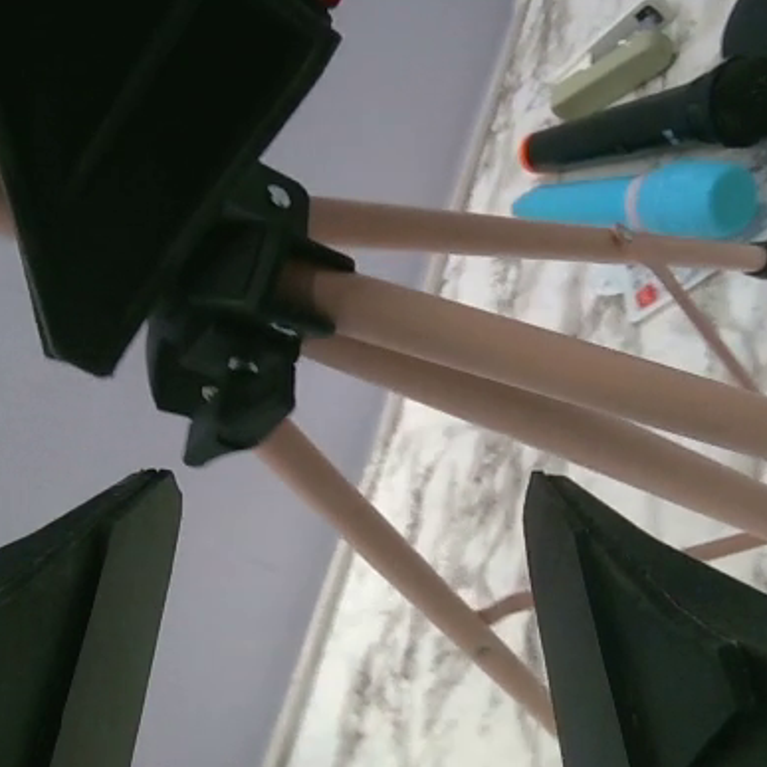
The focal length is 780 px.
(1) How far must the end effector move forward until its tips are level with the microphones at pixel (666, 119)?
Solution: It's 34.6cm.
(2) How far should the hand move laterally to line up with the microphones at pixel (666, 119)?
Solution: About 17.7cm right.
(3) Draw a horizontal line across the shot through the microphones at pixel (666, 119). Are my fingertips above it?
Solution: No.
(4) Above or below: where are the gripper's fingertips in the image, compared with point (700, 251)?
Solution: The gripper's fingertips appear below point (700, 251) in the image.
